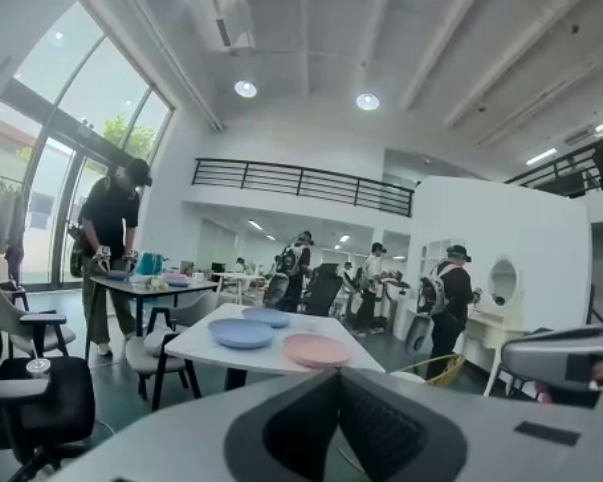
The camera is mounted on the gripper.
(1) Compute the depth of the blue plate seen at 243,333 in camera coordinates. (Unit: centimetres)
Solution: 71.2 cm.
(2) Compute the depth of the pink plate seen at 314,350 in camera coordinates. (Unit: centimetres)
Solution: 65.0 cm.
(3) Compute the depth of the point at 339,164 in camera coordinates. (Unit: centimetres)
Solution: 524.2 cm.
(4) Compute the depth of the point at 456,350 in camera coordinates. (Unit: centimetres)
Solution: 209.0 cm.
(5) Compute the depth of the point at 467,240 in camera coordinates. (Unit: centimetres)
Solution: 246.1 cm.
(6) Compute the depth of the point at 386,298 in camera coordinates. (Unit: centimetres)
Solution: 388.9 cm.
